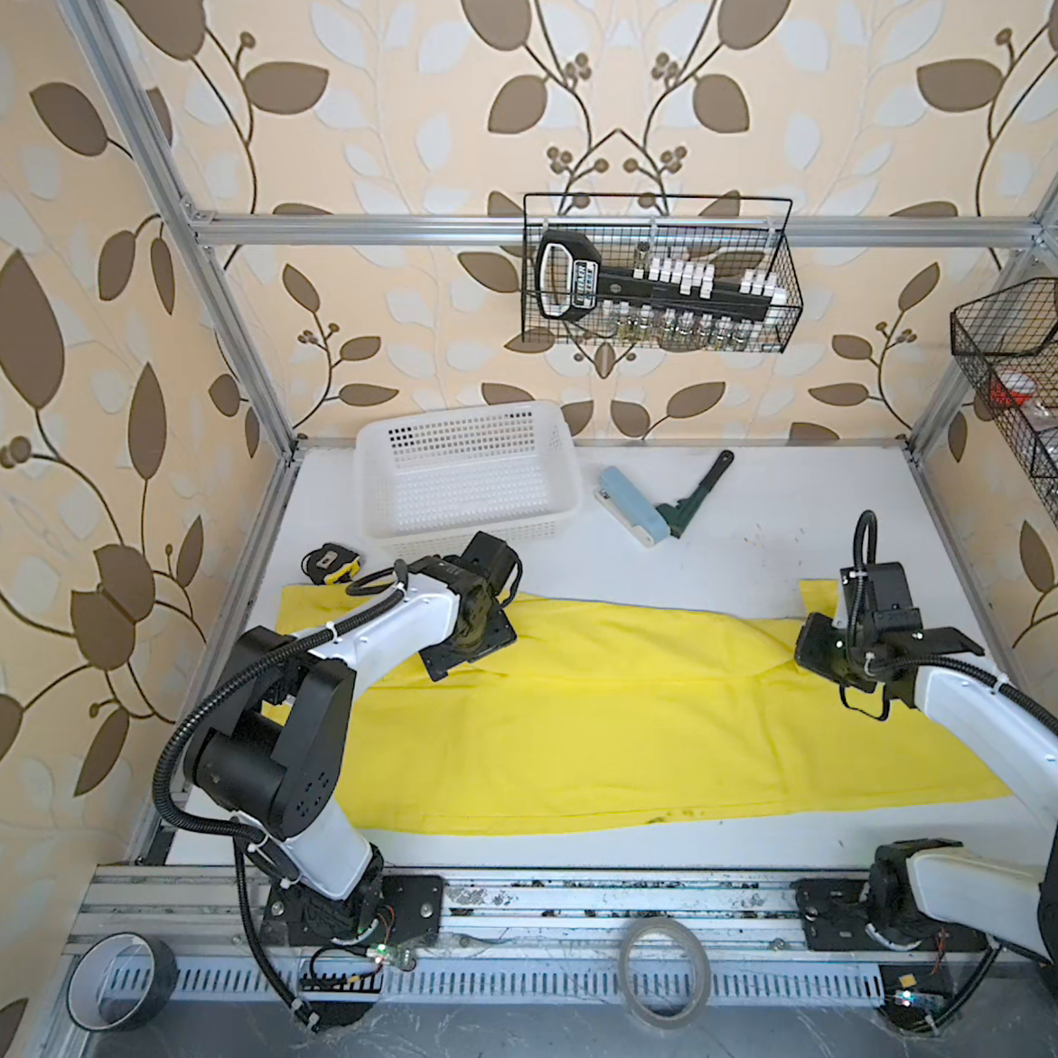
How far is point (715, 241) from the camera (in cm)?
93.2
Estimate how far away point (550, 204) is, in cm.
92.3
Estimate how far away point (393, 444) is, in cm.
114.0
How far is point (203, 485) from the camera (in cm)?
101.9
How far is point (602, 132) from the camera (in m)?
0.852
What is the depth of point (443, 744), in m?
0.876
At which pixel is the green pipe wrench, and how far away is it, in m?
(679, 514), 1.109 m
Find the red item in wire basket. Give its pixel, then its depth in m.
(1018, 388), 0.824 m
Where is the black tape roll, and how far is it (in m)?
(163, 980), 0.722 m
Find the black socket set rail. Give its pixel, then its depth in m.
(572, 279), 0.866 m
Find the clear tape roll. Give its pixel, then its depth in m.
(640, 1009), 0.664 m
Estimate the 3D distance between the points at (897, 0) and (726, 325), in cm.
38.8
